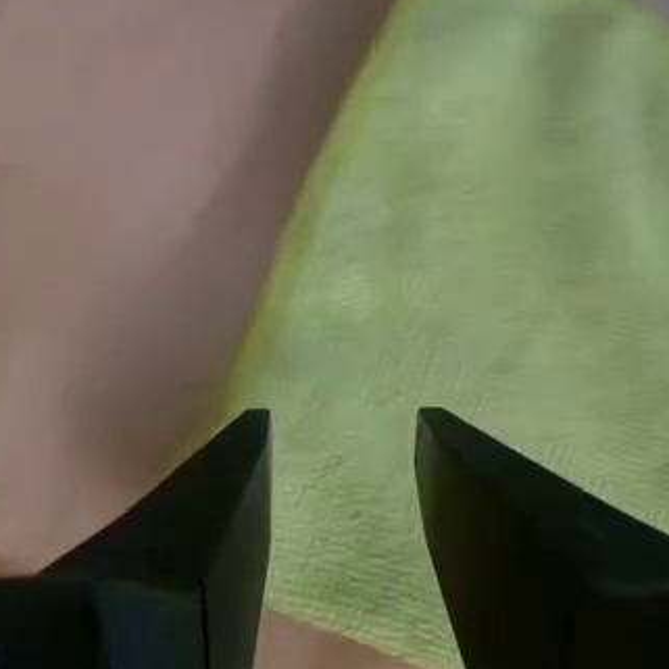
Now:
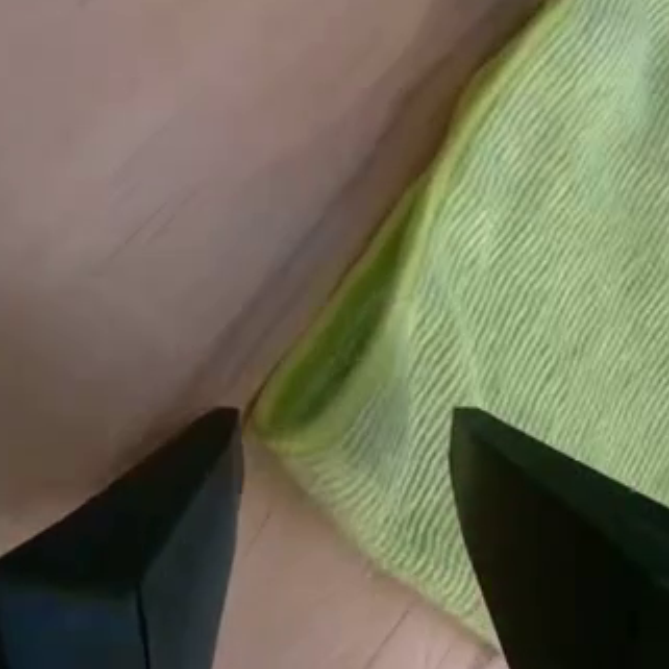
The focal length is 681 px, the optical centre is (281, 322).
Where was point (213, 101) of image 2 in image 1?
[252, 97]
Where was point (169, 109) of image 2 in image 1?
[223, 112]
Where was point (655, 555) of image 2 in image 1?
on the gripper
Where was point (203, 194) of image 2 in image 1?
[260, 161]
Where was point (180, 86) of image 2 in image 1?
[226, 95]
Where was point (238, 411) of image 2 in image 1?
on the gripper
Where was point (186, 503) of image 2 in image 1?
on the gripper
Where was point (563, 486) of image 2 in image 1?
on the gripper
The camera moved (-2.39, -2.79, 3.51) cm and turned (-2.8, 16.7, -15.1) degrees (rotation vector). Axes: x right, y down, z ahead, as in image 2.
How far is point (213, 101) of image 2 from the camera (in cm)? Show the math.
Match in image 1: (252, 97)
Lens distortion: small
With the camera's turn undone = (252, 97) rotated by (2.8, -16.7, 15.1) degrees = (115, 22)
Shift in x = 115 - 213 = -98 px
Pixels from centre = 115 - 281 = -166 px
Depth = (focal length * move right - pixels from centre * move ahead) / shift = (681 * (-2.39) - (-166) * 3.51) / (-98) = (-1627.59 - (-582.66)) / (-98) = -1044.93 / (-98) = 10.7 cm
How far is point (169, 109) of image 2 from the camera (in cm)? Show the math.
Match in image 1: (223, 112)
Lens distortion: small
With the camera's turn undone = (223, 112) rotated by (2.8, -16.7, 15.1) degrees = (80, 26)
Shift in x = 80 - 169 = -89 px
Pixels from centre = 80 - 281 = -201 px
Depth = (focal length * move right - pixels from centre * move ahead) / shift = (681 * (-2.39) - (-201) * 3.51) / (-89) = (-1627.59 - (-705.51)) / (-89) = -922.08 / (-89) = 10.4 cm
